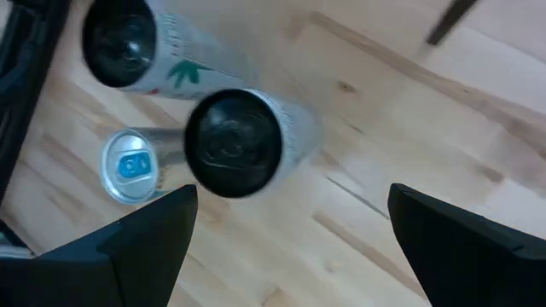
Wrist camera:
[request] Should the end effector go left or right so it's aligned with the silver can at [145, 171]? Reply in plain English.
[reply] From what I can see, left.
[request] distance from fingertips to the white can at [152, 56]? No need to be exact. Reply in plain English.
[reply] Roughly 0.11 m.
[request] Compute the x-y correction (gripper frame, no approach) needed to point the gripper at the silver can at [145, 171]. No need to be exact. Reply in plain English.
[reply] Move the gripper 0.09 m left and 0.02 m down.
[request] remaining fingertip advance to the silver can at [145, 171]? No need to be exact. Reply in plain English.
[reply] 0.07 m in the pointing direction.
